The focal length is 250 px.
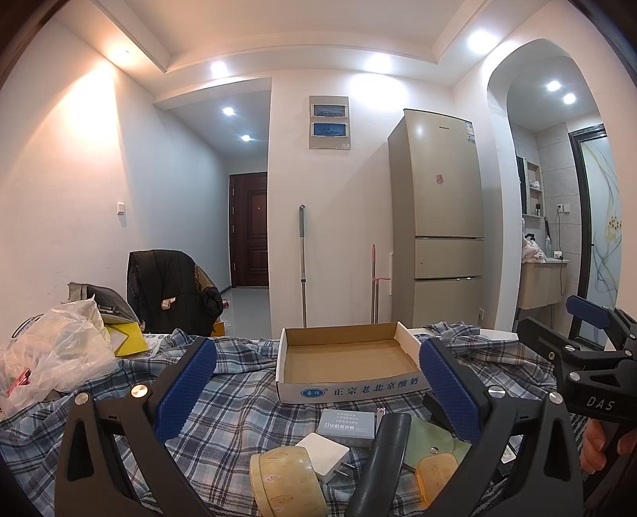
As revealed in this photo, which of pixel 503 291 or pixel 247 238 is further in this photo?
pixel 247 238

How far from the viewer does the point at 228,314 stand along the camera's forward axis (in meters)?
2.968

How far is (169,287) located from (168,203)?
59.17 inches

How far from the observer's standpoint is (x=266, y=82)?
171.4 cm

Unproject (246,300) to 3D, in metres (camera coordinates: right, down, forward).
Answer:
(-1.114, 0.486, 3.642)

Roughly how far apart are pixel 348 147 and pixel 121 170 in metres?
1.919

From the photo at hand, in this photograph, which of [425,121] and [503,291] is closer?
[425,121]

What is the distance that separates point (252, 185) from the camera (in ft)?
14.040

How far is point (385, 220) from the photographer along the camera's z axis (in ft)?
5.881

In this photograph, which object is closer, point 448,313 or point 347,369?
point 347,369

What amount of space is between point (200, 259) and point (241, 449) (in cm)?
344.3

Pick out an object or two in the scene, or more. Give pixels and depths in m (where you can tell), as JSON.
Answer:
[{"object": "orange case", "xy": [434, 473]}, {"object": "green pouch", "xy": [432, 438], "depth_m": 0.207}, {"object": "grey-blue carton", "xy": [347, 424], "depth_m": 0.238}, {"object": "empty cardboard box", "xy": [346, 358], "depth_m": 0.432}, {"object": "plaid cloth", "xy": [223, 418], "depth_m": 0.262}, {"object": "white plug adapter", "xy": [325, 453], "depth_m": 0.192}]

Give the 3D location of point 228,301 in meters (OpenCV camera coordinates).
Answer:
(-1.372, 0.500, 3.548)

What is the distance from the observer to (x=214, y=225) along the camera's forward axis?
12.253ft

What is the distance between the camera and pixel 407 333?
1.432 feet

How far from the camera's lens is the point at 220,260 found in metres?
4.009

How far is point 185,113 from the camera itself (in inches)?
83.54

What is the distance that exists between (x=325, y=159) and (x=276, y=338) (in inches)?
57.41
